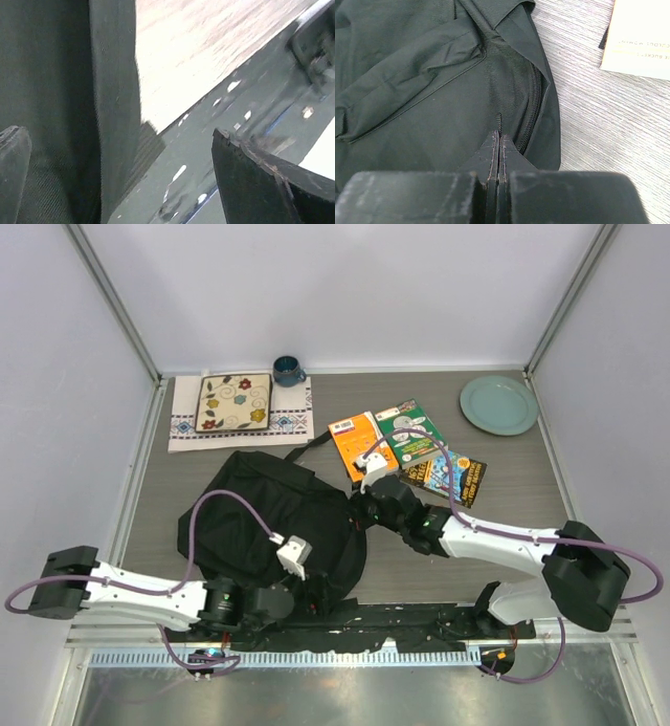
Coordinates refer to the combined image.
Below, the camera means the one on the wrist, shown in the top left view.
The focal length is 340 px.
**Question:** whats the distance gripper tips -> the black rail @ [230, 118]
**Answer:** My estimate: 15.6 cm.

